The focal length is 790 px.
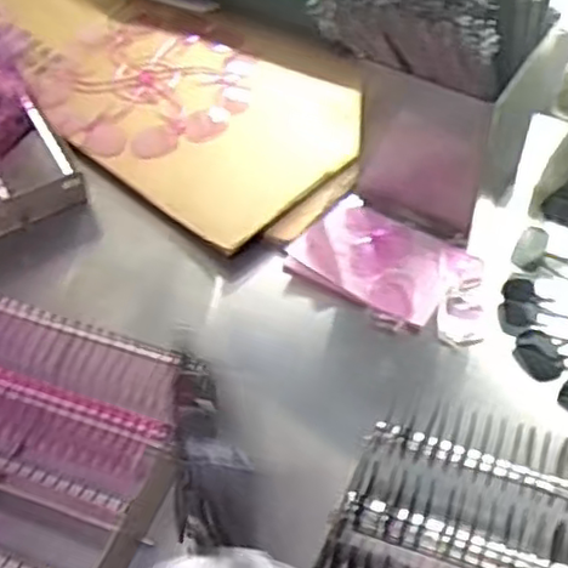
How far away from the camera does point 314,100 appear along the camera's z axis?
1.073 meters

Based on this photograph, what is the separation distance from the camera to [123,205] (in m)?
0.959

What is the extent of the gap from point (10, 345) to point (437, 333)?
1.521 ft

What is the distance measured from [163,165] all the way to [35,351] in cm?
27.0

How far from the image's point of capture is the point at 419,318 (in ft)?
2.740

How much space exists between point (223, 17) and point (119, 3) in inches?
5.88

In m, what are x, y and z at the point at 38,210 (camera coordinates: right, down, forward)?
(-0.287, -0.084, 0.947)

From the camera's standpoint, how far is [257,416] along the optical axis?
92.3cm

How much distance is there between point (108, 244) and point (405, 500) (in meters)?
0.509

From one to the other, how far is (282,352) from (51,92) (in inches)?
20.70

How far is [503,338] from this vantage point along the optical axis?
824 mm

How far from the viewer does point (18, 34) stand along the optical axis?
1.064 metres

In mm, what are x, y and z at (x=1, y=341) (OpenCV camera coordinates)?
(-305, 64, 869)

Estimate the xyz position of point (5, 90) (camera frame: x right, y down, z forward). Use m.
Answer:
(-0.348, -0.240, 1.025)

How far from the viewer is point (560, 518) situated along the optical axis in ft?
2.006

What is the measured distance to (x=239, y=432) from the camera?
0.920 metres

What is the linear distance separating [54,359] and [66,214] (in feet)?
0.590

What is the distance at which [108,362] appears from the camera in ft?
3.035
